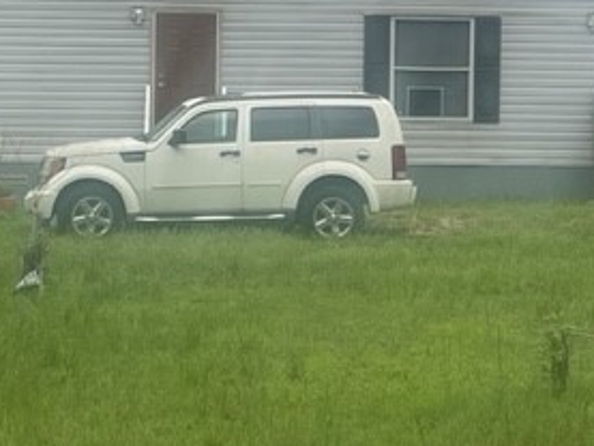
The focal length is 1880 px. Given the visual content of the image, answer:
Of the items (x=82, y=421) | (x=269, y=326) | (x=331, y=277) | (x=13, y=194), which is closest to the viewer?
(x=82, y=421)

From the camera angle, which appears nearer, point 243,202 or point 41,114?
point 243,202

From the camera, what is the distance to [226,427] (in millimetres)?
8992

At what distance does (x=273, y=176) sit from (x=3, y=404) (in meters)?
8.95

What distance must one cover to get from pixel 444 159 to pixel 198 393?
14293 millimetres

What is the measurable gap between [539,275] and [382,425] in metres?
5.58

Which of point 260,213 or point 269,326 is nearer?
point 269,326

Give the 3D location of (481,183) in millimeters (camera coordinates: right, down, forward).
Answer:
(2338, -502, 23794)

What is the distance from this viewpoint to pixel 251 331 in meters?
11.7

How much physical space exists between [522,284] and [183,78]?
1036 cm

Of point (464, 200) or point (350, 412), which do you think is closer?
point (350, 412)

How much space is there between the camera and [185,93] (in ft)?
77.5

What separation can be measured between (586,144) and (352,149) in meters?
6.43

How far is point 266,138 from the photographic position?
1832 cm

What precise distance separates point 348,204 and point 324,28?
580 cm

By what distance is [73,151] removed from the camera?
18193mm

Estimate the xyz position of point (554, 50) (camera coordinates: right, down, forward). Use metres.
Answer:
(3.27, -2.19, 23.72)

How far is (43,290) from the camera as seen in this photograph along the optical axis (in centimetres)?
1309

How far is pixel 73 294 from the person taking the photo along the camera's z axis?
13.0 m

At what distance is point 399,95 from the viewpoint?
23736 mm

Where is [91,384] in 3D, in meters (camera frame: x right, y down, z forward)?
(-1.08, 0.85, 9.98)

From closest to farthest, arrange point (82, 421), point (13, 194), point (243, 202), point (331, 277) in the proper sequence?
point (82, 421) < point (331, 277) < point (243, 202) < point (13, 194)

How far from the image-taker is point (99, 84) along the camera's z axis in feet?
76.9
